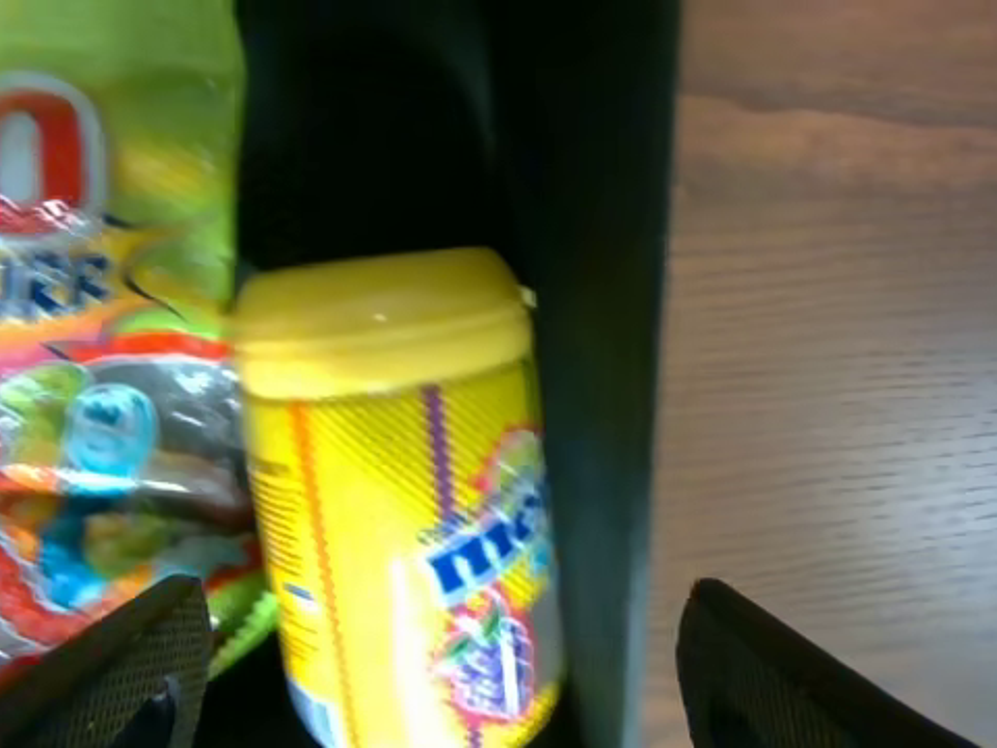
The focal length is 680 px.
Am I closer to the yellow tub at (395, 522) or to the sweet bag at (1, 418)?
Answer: the yellow tub
